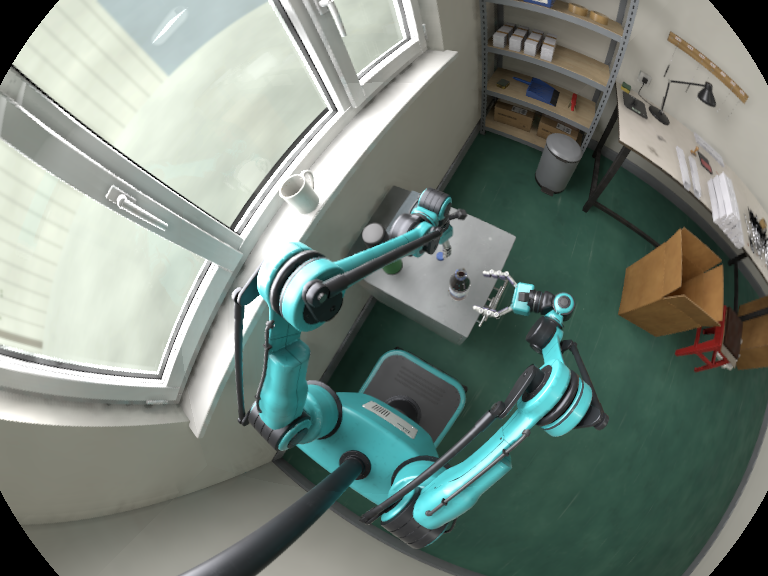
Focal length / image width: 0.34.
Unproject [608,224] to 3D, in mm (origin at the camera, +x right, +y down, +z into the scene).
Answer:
(1569, -444, 1317)

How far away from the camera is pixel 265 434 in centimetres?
44.0

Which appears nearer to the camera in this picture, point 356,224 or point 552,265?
point 356,224

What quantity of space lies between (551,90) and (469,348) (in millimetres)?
1873

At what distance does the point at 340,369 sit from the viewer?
1515 millimetres

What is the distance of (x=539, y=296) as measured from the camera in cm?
62.7

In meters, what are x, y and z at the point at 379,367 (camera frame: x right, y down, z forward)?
(-0.022, 0.385, 1.229)

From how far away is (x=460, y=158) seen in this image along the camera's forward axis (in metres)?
1.664

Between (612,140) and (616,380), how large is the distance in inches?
69.91

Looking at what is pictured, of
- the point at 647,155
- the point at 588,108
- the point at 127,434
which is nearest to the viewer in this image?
the point at 127,434

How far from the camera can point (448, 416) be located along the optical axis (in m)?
1.088

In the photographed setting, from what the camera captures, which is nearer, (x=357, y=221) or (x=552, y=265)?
(x=357, y=221)

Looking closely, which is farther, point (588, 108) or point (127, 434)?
point (588, 108)

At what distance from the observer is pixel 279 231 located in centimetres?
71.8

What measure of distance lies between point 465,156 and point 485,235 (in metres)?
1.145

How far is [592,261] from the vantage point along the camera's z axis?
4.262 ft

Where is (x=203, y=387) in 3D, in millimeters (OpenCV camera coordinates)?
(-570, 314, 648)

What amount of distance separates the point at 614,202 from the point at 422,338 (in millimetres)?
1758

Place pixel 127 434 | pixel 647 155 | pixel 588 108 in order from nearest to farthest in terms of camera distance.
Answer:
1. pixel 127 434
2. pixel 647 155
3. pixel 588 108

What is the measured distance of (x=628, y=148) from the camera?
730mm

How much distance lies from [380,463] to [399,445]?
0.075m

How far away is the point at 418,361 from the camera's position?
1197 millimetres

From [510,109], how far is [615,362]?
6.118 ft
